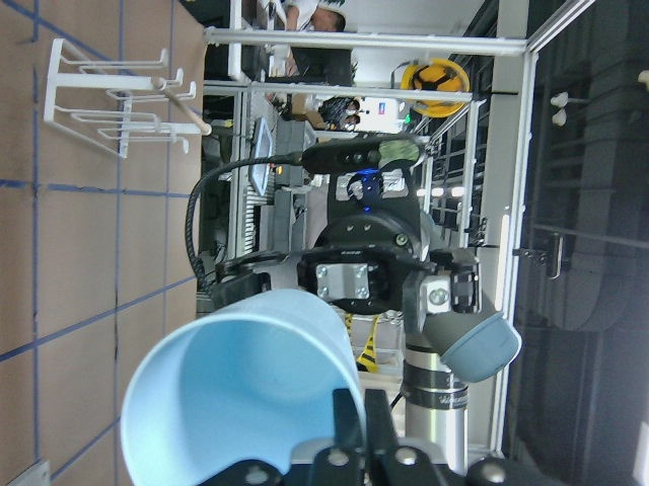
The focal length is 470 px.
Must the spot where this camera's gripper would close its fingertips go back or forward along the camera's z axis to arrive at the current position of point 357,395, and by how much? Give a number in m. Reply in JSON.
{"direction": "back", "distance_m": 0.021}

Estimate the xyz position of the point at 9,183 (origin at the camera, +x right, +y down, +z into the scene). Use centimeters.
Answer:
(-43.4, -8.0, 63.6)

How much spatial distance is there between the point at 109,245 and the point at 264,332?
790 mm

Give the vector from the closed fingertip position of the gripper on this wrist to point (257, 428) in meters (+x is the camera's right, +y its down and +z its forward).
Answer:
(-0.042, 0.020, 0.037)

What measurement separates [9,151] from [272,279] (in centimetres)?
55.4

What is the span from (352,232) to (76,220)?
25.88 inches

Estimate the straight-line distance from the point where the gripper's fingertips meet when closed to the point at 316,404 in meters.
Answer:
0.06

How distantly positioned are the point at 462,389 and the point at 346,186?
0.29 metres

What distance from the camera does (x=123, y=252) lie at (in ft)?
3.15

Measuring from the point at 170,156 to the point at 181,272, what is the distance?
1.047 ft

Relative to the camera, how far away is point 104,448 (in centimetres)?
93.5

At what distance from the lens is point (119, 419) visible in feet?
3.23

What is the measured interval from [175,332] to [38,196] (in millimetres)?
668

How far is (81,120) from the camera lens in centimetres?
77.9

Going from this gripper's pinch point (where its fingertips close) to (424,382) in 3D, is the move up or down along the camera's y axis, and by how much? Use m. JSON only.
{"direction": "down", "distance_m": 0.089}

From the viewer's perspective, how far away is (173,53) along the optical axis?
1134mm

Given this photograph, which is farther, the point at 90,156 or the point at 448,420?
the point at 90,156

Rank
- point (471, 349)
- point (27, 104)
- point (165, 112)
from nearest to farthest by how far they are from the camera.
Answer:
point (471, 349) → point (27, 104) → point (165, 112)

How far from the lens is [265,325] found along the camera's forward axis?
21.9 centimetres

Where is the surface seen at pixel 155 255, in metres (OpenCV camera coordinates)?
(-0.412, 0.031, 1.117)

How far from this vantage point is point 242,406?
20.2 centimetres

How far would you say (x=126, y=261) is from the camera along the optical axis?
3.202 feet

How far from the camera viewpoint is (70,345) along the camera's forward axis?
800mm

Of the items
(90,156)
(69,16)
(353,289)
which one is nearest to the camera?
(353,289)

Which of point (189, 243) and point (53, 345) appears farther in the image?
point (53, 345)

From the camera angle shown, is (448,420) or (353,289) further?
(448,420)

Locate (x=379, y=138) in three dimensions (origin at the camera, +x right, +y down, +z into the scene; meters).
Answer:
(0.034, -0.070, 0.315)
